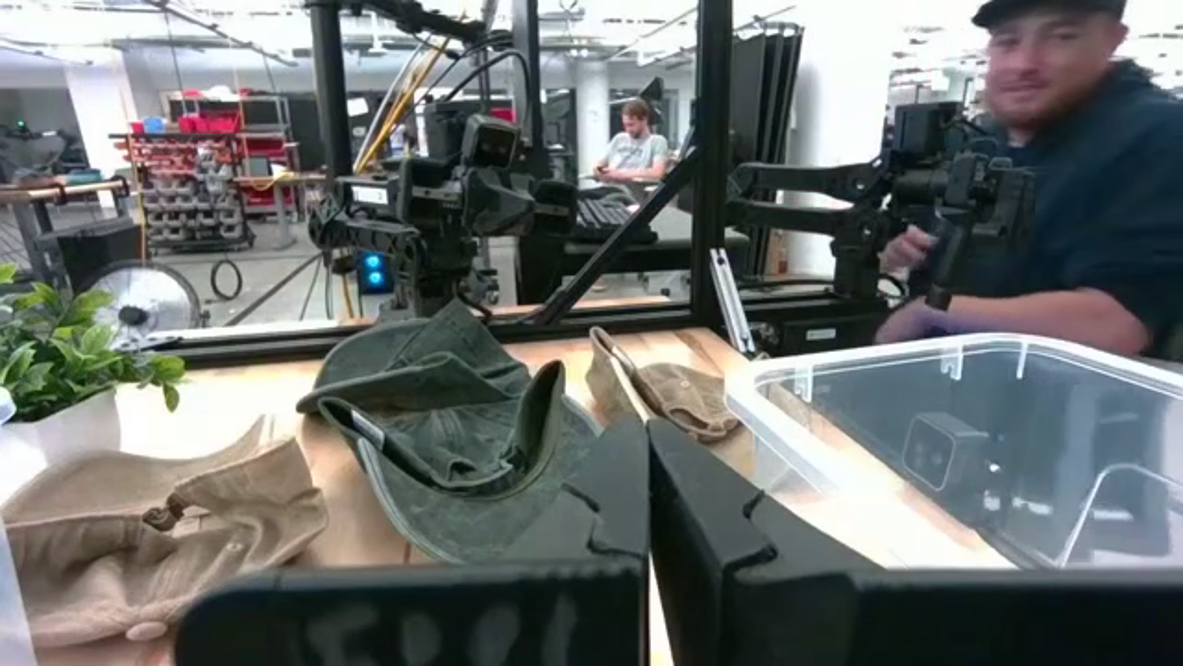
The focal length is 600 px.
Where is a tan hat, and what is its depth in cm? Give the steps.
Location: (679, 391)
Opposite edges: (592, 366), (737, 426)
Apparent span = √((737 − 592)² + (426 − 366)²) = 157 px
True span ≈ 14.7 cm
Distance = focal length × true span ÷ apparent span = 600 × 14.7 ÷ 157 = 56.2 cm
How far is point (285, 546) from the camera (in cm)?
35.8
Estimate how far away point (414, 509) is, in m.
0.390
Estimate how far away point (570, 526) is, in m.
0.066
